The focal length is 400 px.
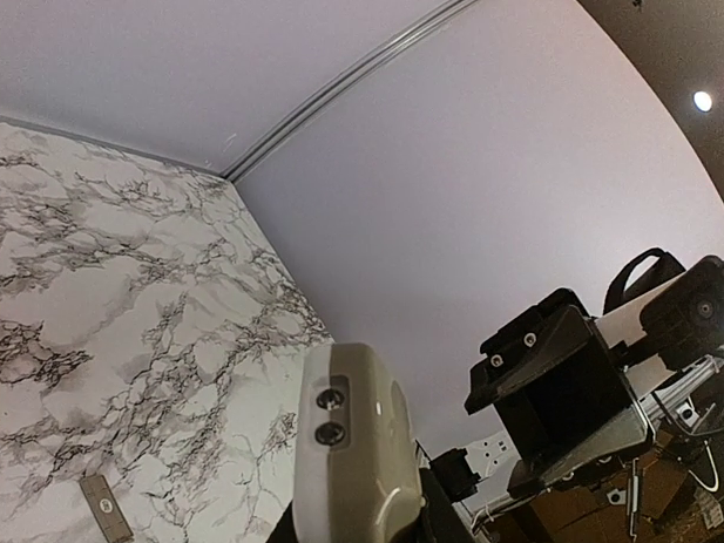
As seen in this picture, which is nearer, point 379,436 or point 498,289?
point 379,436

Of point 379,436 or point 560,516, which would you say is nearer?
point 379,436

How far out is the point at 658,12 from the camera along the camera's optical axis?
1409 millimetres

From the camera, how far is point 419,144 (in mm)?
815

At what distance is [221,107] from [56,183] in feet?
1.242

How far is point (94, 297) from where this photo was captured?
1.139 ft

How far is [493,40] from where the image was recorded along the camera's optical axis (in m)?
0.764

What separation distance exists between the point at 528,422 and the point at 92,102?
64.1cm

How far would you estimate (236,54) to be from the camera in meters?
0.579

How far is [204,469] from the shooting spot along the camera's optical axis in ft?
1.107

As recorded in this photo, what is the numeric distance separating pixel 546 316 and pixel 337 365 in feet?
0.507

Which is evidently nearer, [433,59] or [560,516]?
[433,59]

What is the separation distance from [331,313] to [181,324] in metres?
0.451

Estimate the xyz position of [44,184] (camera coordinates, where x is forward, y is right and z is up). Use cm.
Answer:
(35.1, -37.0, 10.3)

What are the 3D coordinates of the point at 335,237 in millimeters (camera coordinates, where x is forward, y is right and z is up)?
(864, -59, 74)

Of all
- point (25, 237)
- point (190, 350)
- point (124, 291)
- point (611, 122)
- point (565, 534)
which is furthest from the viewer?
point (565, 534)

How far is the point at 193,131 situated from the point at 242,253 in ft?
0.846

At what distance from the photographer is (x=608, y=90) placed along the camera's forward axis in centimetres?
70.8

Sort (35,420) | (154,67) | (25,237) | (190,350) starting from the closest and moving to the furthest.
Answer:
(35,420), (25,237), (190,350), (154,67)

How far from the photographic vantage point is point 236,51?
0.570m

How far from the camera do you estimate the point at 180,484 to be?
30.0 cm

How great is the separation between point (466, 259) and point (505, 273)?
8.7 centimetres

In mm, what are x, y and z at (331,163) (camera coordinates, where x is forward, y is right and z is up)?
(861, -68, 241)
